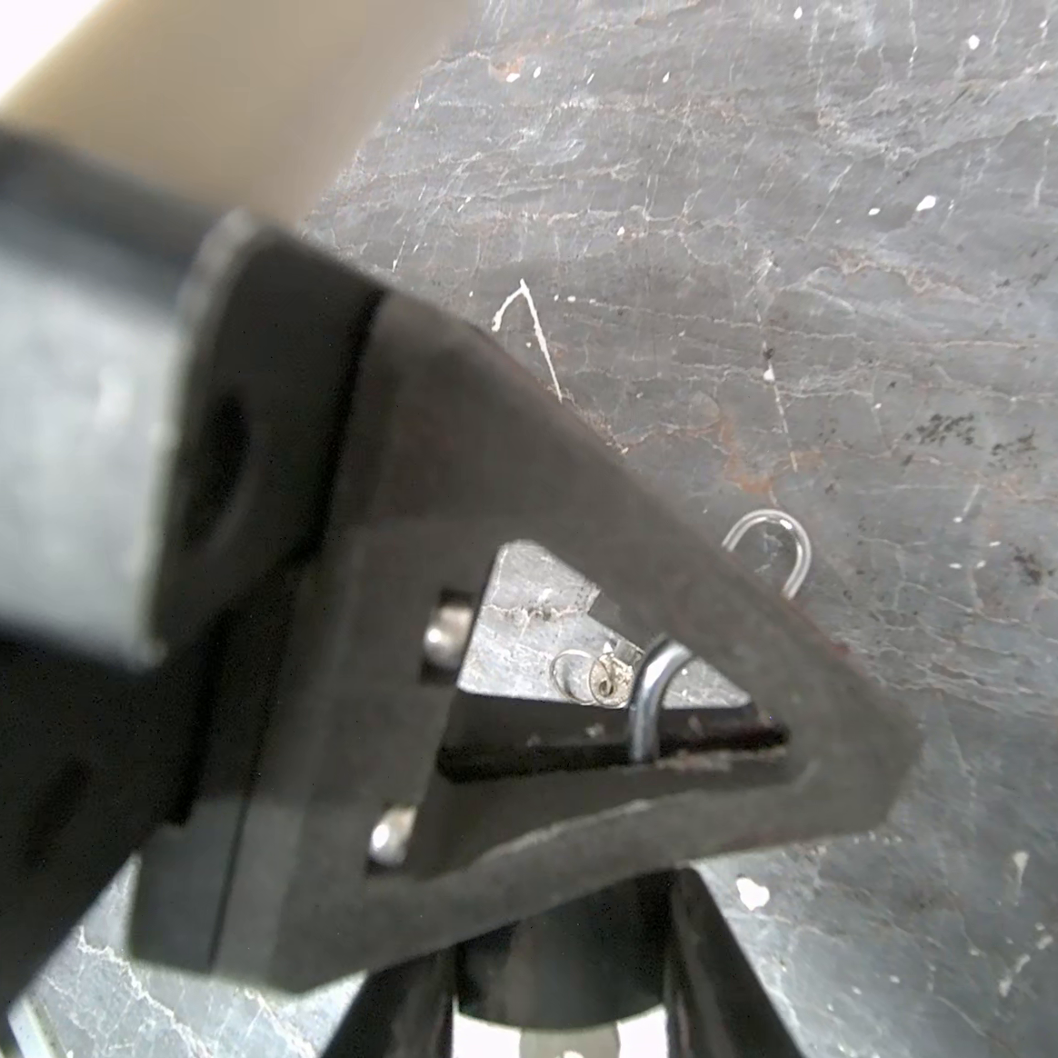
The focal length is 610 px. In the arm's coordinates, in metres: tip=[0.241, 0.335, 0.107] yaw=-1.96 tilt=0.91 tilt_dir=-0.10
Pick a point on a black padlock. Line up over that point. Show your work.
Black padlock: at (556, 953)
Going straight down, the gripper lands at: (554, 894)
Error right in the image ≈ 0.006 m
Error up in the image ≈ -0.004 m
Image right, in the arm's axes = (cos(yaw), sin(yaw)) = (cos(-1.96), sin(-1.96)) = (-0.379, -0.925)
Image up, in the arm's axes = (-sin(yaw), cos(yaw)) = (0.925, -0.379)
Move = error right × image right + error up × image up = 0.006 × (-0.379, -0.925) + (-0.004) × (0.925, -0.379) = (-0.006, -0.004) m
New position = tip + move = (0.241, 0.335) + (-0.006, -0.004) = (0.235, 0.331) m
Length of the move = √((-0.006)² + (-0.004)²) = 0.007 m
Already lined up (within 0.02 m)? 0.007 < 0.02, so yes
